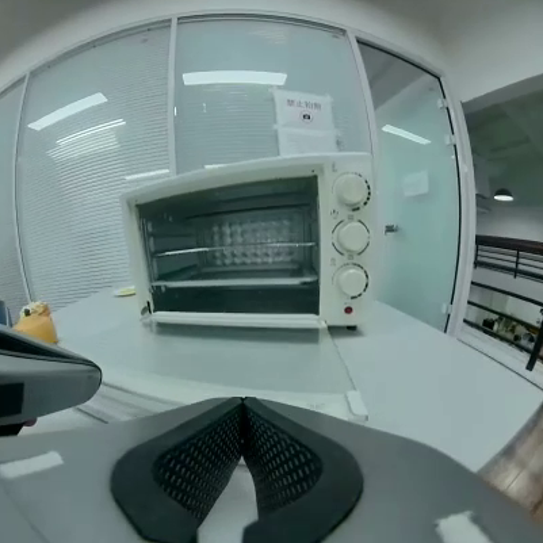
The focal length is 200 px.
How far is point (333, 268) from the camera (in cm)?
27.4
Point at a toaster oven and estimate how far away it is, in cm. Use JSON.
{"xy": [255, 243], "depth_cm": 51.7}
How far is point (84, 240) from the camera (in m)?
0.90
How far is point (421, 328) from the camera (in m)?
0.30
